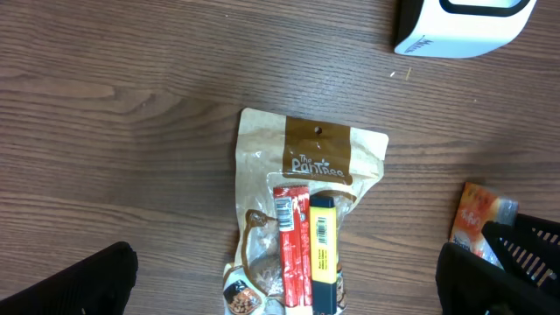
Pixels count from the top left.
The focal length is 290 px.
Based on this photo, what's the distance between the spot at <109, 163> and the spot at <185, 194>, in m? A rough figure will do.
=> About 0.08 m apart.
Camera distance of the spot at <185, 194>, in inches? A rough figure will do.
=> Close to 12 in.
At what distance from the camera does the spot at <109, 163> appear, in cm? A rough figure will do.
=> 29 cm or so.
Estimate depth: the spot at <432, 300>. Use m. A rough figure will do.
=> That's 0.34 m.
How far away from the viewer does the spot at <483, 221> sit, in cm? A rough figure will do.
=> Looks like 28 cm.
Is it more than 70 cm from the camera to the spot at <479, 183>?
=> No
